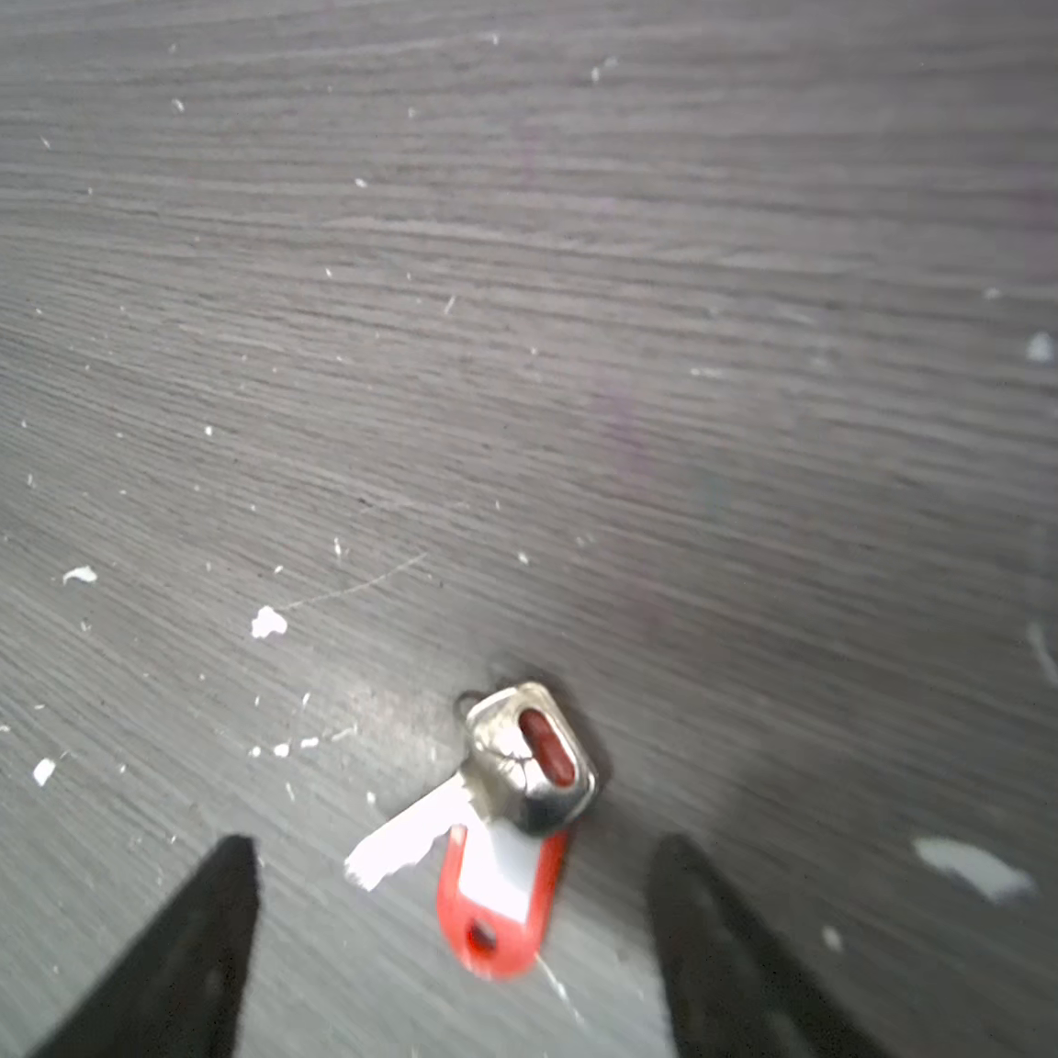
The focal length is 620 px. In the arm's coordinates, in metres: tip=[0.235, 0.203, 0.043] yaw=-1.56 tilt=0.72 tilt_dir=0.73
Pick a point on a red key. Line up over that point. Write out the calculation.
Red key: pixel (497, 901)
Where the gripper would land: (520, 801)
Error right in the image ≈ -0.005 m
Error up in the image ≈ -0.019 m
Image right, in the arm's axes = (cos(yaw), sin(yaw)) = (cos(-1.56), sin(-1.56)) = (0.011, -1.000)
Image up, in the arm's axes = (-sin(yaw), cos(yaw)) = (1.000, 0.011)
Move = error right · image right + error up · image up = -0.005 · (0.011, -1.000) + (-0.019) · (1.000, 0.011) = (-0.019, 0.005) m
New position = tip + move = (0.235, 0.203) + (-0.019, 0.005) = (0.216, 0.208) m
Length of the move = √((-0.019)² + 0.005²) = 0.01965 m
Already lined up (within 0.02 m)? 0.01965 < 0.02, so yes
